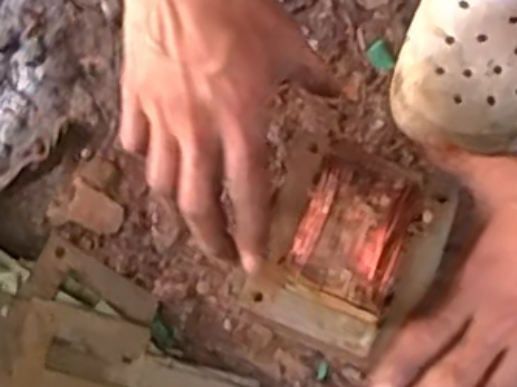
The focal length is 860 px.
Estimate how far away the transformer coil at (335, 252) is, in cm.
47.0
